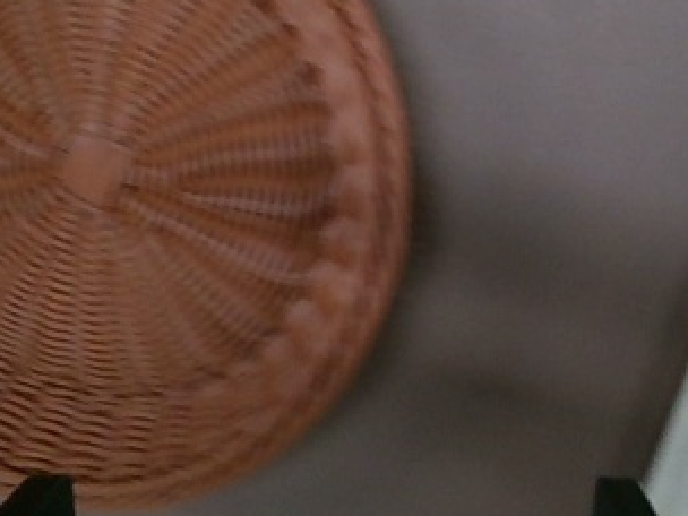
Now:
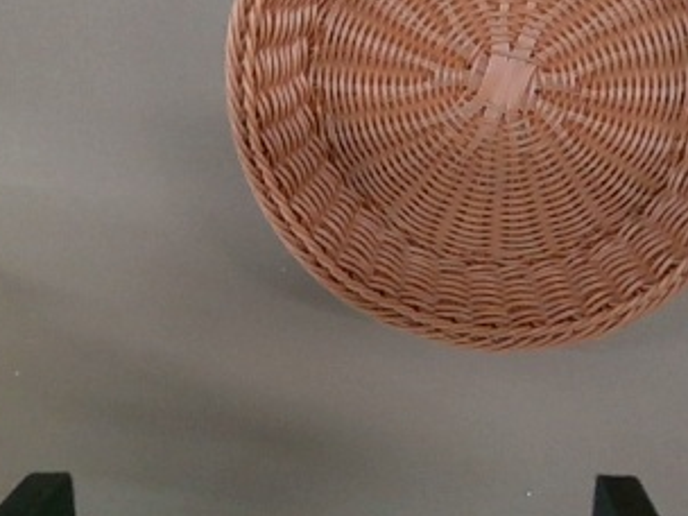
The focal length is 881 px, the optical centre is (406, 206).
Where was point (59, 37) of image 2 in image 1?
out of view
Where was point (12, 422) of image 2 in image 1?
out of view
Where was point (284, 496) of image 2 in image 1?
out of view
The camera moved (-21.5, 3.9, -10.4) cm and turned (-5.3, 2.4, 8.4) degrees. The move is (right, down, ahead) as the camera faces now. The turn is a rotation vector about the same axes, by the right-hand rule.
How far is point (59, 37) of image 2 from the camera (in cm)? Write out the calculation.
Same point in image 1: out of view, so can't triangulate
Estimated depth ~ 52.2 cm
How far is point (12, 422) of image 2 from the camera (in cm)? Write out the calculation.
Same point in image 1: out of view, so can't triangulate
Estimated depth ~ 59.5 cm
